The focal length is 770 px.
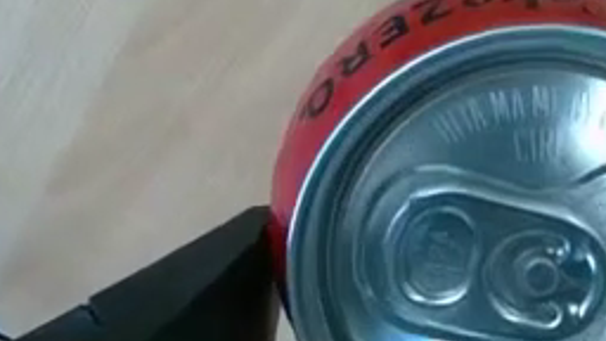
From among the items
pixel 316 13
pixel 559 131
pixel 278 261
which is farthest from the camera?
pixel 316 13

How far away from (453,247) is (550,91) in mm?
19

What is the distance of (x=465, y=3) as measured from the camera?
8.1 centimetres

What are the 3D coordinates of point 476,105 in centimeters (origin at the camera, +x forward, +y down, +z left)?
(7.7, -0.7, -1.8)

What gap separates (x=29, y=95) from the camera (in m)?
0.23

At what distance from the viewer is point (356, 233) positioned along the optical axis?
0.277ft

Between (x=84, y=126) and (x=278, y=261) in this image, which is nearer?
(x=278, y=261)

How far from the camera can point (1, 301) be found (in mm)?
237

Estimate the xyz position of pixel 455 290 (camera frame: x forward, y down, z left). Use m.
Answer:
(0.082, 0.013, -0.016)

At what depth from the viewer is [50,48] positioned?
0.23 metres

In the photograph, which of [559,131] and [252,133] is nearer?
[559,131]

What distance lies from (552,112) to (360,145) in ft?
0.07

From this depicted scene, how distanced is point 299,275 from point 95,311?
21mm

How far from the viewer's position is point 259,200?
226 mm

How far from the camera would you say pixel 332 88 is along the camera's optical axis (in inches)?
3.43

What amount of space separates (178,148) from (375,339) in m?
0.15

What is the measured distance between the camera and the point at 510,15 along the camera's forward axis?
3.03 inches

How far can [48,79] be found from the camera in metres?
0.23

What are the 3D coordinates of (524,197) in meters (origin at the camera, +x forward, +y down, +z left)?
(0.078, 0.003, -0.023)

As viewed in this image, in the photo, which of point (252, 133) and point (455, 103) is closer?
point (455, 103)

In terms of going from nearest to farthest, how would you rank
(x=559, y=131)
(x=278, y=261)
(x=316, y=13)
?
(x=559, y=131) → (x=278, y=261) → (x=316, y=13)
